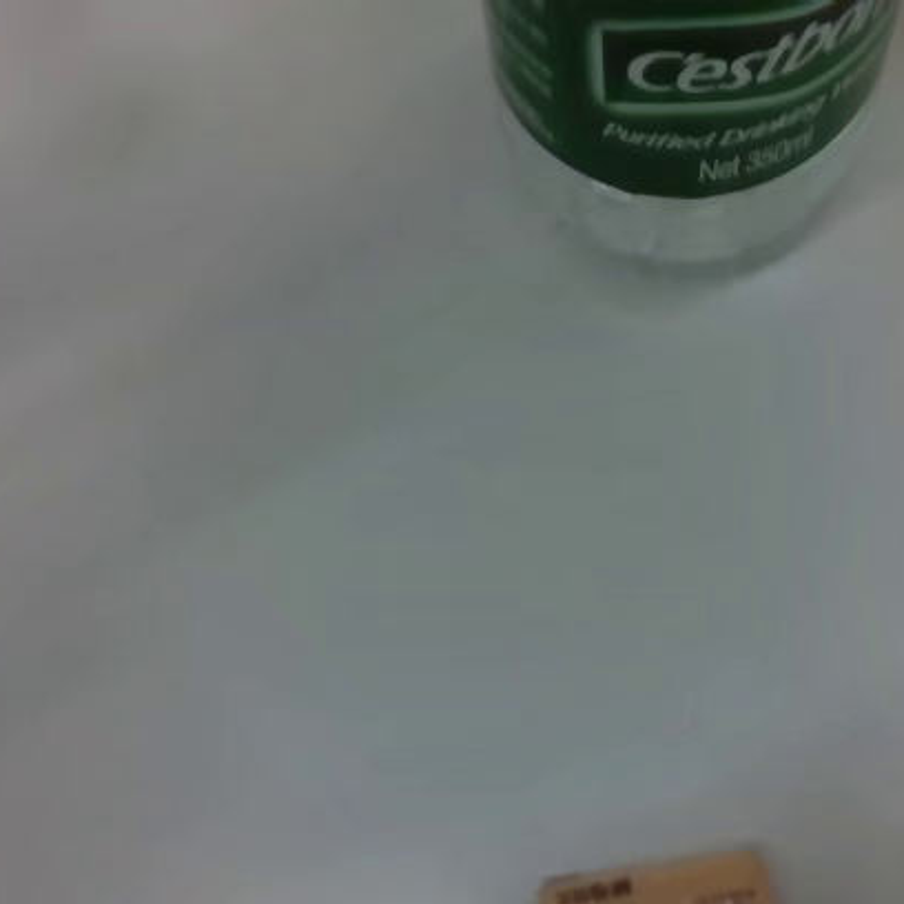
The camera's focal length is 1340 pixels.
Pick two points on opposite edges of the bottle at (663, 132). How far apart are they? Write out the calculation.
Physical span ~ 5.1 cm
Edges: (510, 132), (860, 132)
Span in the image = 860 - 510 = 350 px
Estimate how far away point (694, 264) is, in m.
0.219
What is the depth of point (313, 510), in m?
0.212
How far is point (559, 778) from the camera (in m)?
0.197
